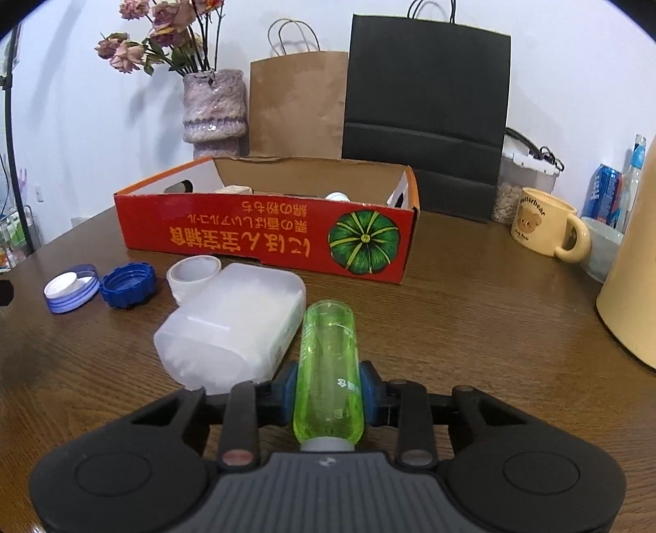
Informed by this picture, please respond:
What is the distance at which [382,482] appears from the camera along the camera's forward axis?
0.049m

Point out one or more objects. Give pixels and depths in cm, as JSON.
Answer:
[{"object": "red box", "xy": [263, 230], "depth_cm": 26.9}, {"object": "green bottle", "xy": [328, 369], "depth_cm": 12.1}, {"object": "frosted container", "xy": [230, 324], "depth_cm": 15.3}]

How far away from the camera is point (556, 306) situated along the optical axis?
0.849ft

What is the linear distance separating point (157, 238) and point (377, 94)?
1.265 ft

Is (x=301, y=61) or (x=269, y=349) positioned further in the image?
(x=301, y=61)

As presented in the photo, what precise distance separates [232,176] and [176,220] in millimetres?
242

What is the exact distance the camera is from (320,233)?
260 mm

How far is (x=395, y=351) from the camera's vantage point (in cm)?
20.6

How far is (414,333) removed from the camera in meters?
0.221

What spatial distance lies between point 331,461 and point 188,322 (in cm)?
12.6

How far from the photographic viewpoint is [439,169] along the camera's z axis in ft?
1.435

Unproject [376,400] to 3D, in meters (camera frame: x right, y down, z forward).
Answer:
(0.015, 0.034, 0.094)

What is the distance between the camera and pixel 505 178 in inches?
16.50

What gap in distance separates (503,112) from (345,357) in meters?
0.462

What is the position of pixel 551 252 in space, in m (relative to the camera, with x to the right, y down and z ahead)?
(0.328, -0.065, 0.360)

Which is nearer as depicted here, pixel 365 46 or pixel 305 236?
pixel 305 236

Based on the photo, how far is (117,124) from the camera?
66.9cm

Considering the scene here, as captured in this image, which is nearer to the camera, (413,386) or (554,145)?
(413,386)
